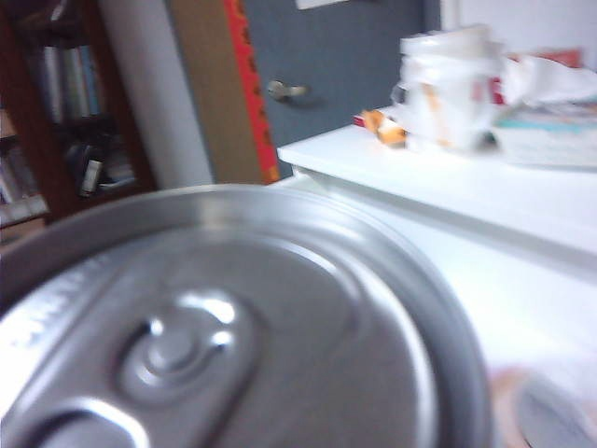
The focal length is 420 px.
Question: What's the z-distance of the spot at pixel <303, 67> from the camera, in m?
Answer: Depth: 1.25 meters.

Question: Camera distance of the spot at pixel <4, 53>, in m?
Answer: About 1.82 meters.

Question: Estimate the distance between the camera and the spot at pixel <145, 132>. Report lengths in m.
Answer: 2.12 meters from the camera.

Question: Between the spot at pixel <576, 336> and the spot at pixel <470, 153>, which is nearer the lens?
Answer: It's the spot at pixel <576, 336>.

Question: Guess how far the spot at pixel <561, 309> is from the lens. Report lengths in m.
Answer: 0.33 meters or so.

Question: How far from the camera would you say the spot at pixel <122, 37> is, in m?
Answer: It's 1.92 meters away.

